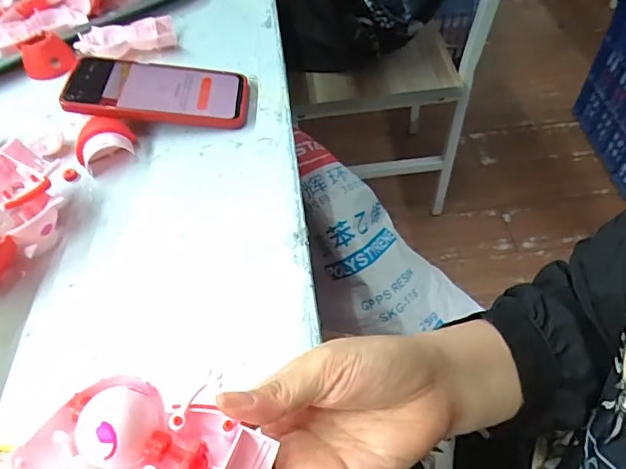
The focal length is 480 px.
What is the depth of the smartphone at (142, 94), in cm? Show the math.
Opposite edges: (64, 83), (248, 102)
True size across the line of sight: about 17.8 cm
Apparent size = sqrt((248 - 64)^2 + (102 - 83)^2) = 185 px
Depth = focal length * true size / apparent size = 480 * 17.8 / 185 = 46.2 cm
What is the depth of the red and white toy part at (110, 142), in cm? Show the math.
Opposite edges: (75, 143), (137, 143)
True size across the line of sight: about 5.6 cm
Apparent size = 137 - 75 = 62 px
Depth = focal length * true size / apparent size = 480 * 5.6 / 62 = 43.4 cm
